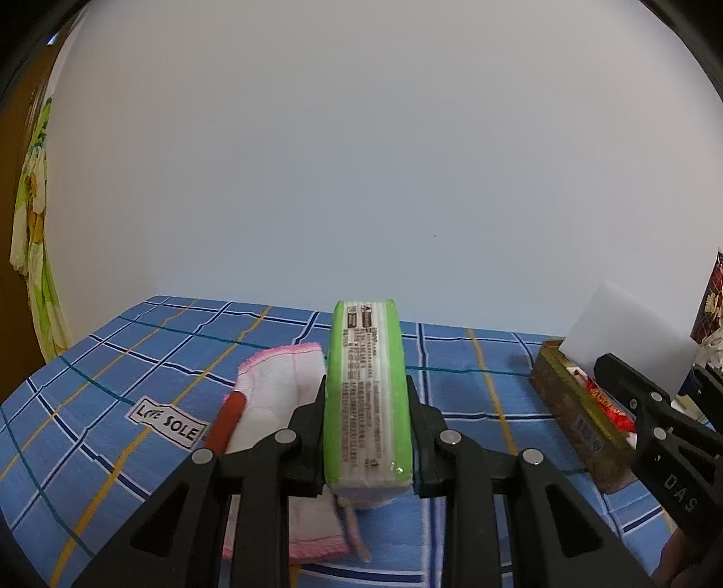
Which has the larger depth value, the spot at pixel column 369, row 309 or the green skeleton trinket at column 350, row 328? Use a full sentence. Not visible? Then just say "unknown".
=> unknown
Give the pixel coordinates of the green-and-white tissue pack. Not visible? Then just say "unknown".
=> column 366, row 394
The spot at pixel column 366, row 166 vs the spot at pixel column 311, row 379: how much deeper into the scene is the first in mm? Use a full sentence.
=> Along the viewing axis, the spot at pixel column 366, row 166 lies beyond the spot at pixel column 311, row 379 by 119 mm.
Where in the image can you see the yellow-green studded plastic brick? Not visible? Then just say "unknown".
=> unknown
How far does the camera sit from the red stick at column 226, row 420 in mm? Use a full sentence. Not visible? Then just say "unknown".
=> The distance from the camera to the red stick at column 226, row 420 comes out to 169 mm.
